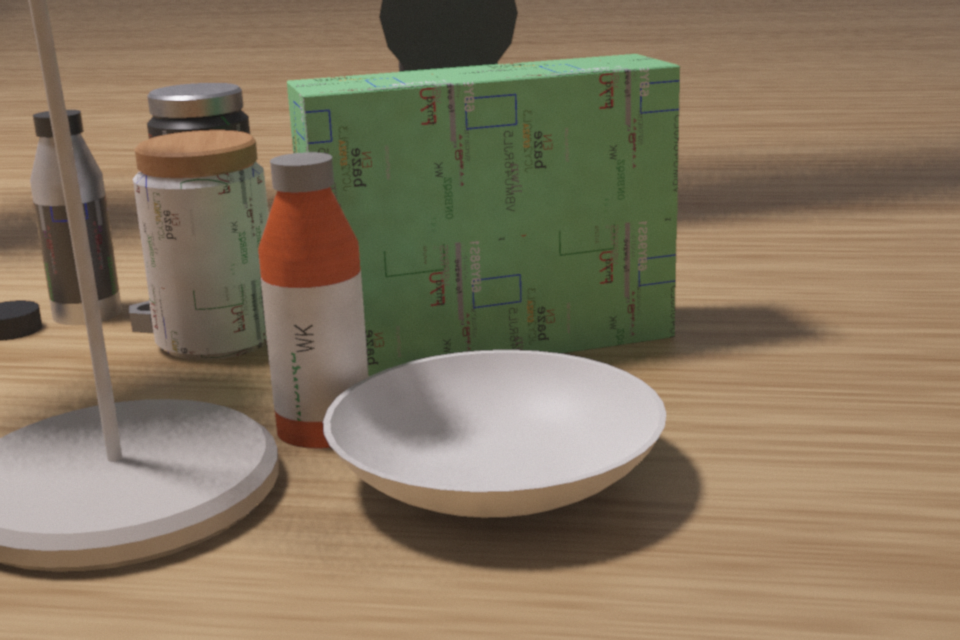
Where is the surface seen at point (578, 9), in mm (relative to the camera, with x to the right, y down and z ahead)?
(231, -727, 2805)

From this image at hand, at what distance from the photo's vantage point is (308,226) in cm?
57.5

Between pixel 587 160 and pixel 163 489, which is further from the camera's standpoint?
pixel 587 160

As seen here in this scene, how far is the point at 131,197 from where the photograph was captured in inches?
45.20

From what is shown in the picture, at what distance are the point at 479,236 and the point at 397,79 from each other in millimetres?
99

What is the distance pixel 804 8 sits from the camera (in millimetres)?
2640

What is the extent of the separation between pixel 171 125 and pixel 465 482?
345 millimetres

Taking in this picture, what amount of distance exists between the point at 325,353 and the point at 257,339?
156 millimetres

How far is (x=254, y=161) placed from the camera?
71.8 centimetres

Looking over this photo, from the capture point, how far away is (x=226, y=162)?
69.6 centimetres

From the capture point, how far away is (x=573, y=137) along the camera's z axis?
67.8 cm

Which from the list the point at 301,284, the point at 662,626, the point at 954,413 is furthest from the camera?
the point at 954,413

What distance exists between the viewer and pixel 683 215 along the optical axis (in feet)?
3.324

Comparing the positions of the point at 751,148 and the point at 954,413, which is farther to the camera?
the point at 751,148

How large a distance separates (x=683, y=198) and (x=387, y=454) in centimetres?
56.7

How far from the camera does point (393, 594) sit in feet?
1.568

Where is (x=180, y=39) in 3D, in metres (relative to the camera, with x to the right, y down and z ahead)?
(-0.622, -0.582, 2.488)
